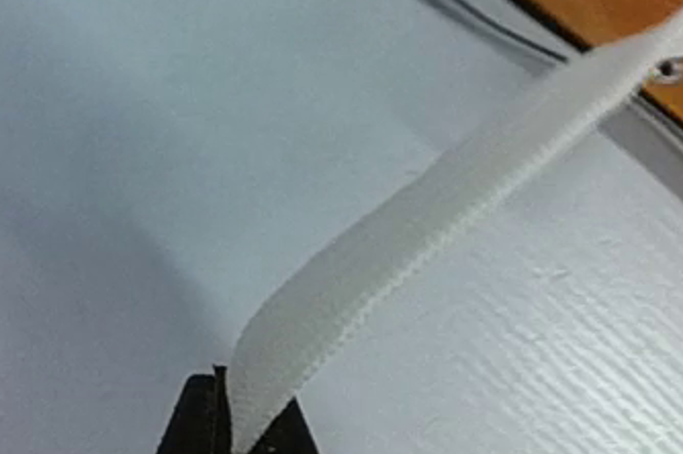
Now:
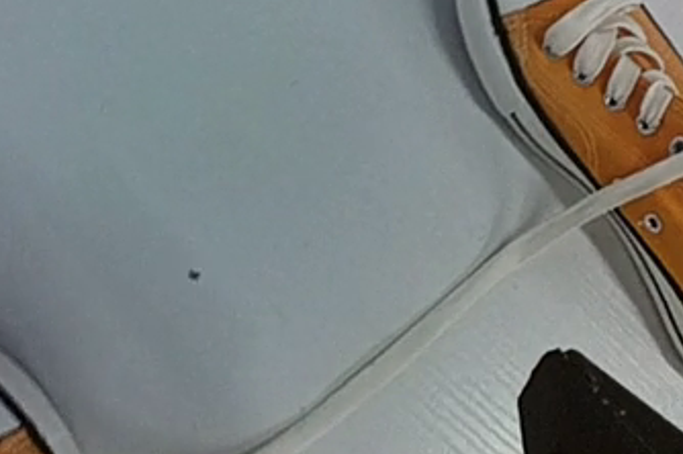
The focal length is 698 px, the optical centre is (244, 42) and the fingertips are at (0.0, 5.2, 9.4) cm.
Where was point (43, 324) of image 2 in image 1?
out of view
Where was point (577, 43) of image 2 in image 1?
out of view
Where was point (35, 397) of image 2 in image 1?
out of view
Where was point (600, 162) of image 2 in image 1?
[602, 23]
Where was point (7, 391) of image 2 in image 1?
out of view
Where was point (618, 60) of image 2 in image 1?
out of view
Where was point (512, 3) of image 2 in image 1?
out of view
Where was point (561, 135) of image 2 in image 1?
out of view
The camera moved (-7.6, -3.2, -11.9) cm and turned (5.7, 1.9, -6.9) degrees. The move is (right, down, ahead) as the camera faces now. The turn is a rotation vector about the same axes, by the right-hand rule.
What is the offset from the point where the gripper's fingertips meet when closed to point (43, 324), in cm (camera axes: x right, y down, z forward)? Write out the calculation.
In image 1: out of view, so can't triangulate
Depth ~ 27.9 cm
Right of the camera ~ -8.7 cm
Down from the camera ~ 12.3 cm
From the fingertips = (right, down, depth) - fingertips = (-8.7, 12.3, 27.9) - (0.0, 5.2, 9.4) = (-8.7, 7.1, 18.5) cm
Would closing now pinch that exact spot? no
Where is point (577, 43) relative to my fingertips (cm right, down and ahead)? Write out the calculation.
In image 1: out of view, so can't triangulate
Depth ~ 26.0 cm
Right of the camera ~ 13.5 cm
Down from the camera ~ 0.1 cm
From the fingertips = (right, down, depth) - fingertips = (13.5, 0.1, 26.0) - (0.0, 5.2, 9.4) = (13.5, -5.1, 16.6) cm
Would closing now pinch that exact spot? no
